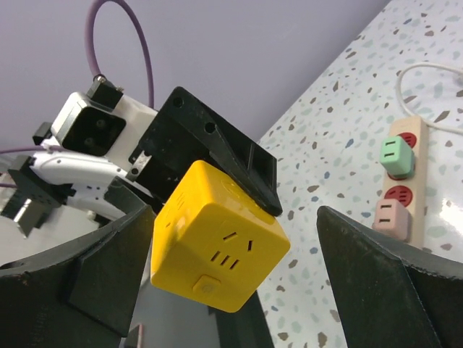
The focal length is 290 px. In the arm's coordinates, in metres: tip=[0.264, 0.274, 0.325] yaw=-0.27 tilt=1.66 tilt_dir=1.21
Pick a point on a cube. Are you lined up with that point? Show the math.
Cube: pixel (217, 246)
Going straight down, the gripper lands at: (234, 212)
Error right in the picture ≈ -0.012 m
Error up in the picture ≈ -0.016 m
Picture right, in the arm's axes = (cos(yaw), sin(yaw)) = (cos(-0.27), sin(-0.27)) = (0.964, -0.267)
Picture up, in the arm's axes = (-sin(yaw), cos(yaw)) = (0.267, 0.964)
Move = error right × picture right + error up × picture up = -0.012 × (0.964, -0.267) + (-0.016) × (0.267, 0.964) = (-0.016, -0.012) m
Target = tip + move = (0.264, 0.274) + (-0.016, -0.012) = (0.248, 0.262) m
Length of the move = √((-0.016)² + (-0.012)²) = 0.02000 m
Lined up (within 0.02 m)? 0.02000 ≥ 0.02, so no
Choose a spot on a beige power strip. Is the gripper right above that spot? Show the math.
Beige power strip: pixel (401, 181)
Going straight down, the gripper lands at: (234, 212)
Error right in the picture ≈ 0.047 m
Error up in the picture ≈ 0.184 m
Picture right, in the arm's axes = (cos(yaw), sin(yaw)) = (cos(-0.27), sin(-0.27)) = (0.964, -0.267)
Picture up, in the arm's axes = (-sin(yaw), cos(yaw)) = (0.267, 0.964)
Move = error right × picture right + error up × picture up = 0.047 × (0.964, -0.267) + 0.184 × (0.267, 0.964) = (0.094, 0.165) m
Target = tip + move = (0.264, 0.274) + (0.094, 0.165) = (0.358, 0.439) m
Length of the move = √(0.094² + 0.165²) = 0.190 m
Lined up (within 0.02 m)? 0.190 ≥ 0.02, so no
